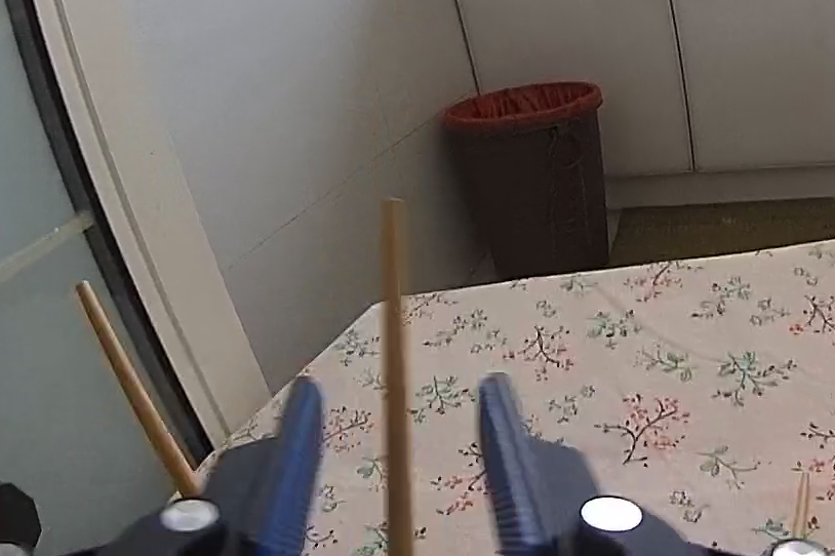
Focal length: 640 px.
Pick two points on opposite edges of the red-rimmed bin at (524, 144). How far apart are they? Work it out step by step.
Real size ≈ 23.0 cm
Opposite edges: (462, 187), (602, 172)
Size in the image = √((602 − 462)² + (187 − 172)²) = 141 px
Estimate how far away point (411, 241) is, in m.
0.96
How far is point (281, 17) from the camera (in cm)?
70.4
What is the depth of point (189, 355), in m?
0.43
